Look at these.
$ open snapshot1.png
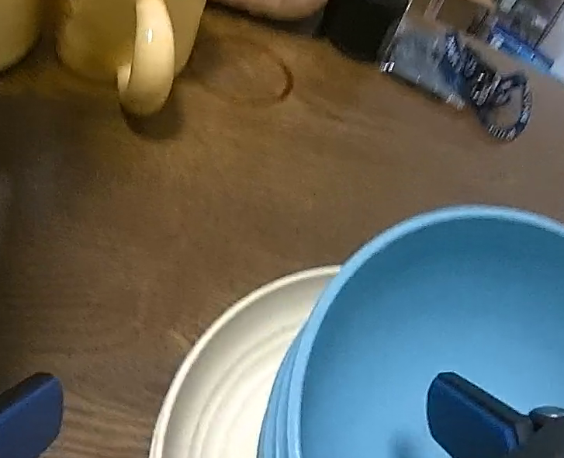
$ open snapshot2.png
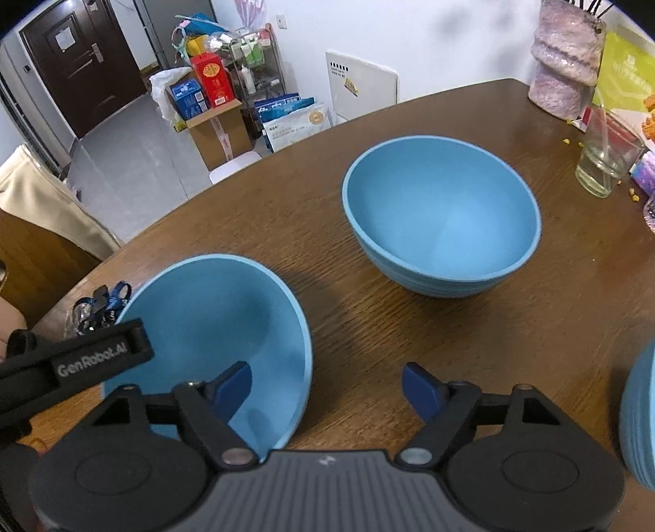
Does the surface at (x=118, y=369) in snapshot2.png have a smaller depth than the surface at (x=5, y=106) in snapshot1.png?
Yep

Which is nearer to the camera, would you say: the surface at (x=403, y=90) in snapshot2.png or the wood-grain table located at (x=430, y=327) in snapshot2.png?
The wood-grain table located at (x=430, y=327) in snapshot2.png

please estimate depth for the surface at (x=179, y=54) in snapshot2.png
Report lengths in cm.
154.1 cm

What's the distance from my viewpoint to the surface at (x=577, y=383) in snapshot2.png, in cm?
18.5 cm

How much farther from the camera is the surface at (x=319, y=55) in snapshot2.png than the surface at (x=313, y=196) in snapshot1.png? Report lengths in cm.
70.6 cm

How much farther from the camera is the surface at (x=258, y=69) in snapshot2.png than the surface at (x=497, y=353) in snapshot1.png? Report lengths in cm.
114.3 cm

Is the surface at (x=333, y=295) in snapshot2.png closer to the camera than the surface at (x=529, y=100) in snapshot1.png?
Yep

